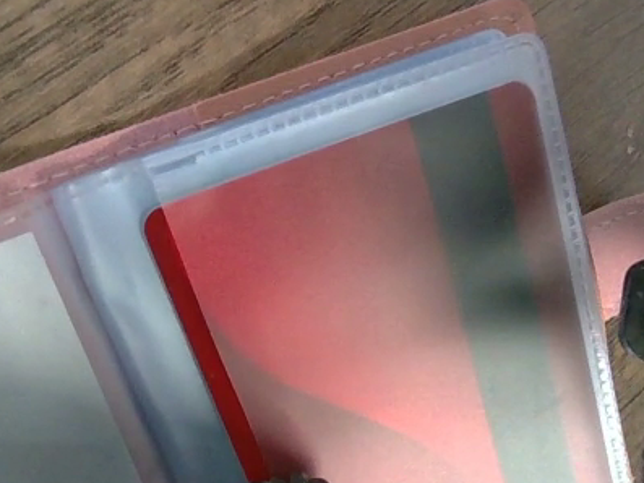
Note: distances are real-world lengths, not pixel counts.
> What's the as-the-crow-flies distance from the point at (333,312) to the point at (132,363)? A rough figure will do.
My estimate is 3cm.
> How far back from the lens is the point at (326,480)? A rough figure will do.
That's 9cm.
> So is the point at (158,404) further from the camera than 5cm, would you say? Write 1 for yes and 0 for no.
1
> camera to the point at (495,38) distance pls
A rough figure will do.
About 9cm.
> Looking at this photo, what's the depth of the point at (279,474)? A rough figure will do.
About 9cm from the camera.
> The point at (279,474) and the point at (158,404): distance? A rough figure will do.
~2cm
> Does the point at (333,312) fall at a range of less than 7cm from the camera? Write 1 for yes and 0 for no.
0
